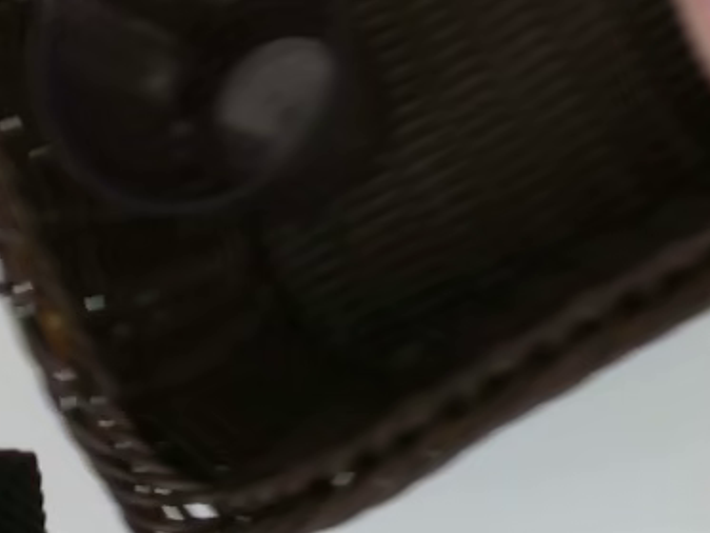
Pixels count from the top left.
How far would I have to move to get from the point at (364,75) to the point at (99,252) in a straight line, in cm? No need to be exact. 10 centimetres
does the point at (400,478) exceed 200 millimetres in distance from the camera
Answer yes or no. yes
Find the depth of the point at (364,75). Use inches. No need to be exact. 13 inches
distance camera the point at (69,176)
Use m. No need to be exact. 0.29 metres
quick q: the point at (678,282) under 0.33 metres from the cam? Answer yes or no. yes
